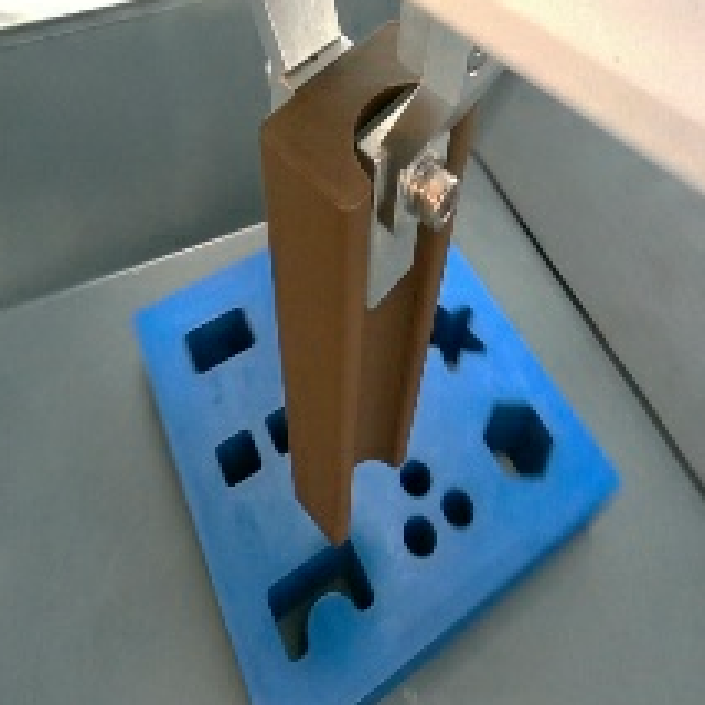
Of pixel (124,276) and pixel (418,77), the one in front from the camera's view is pixel (418,77).
From where the picture was taken, pixel (517,425) is about 345 mm away.
The depth of pixel (137,18) is 356 mm.
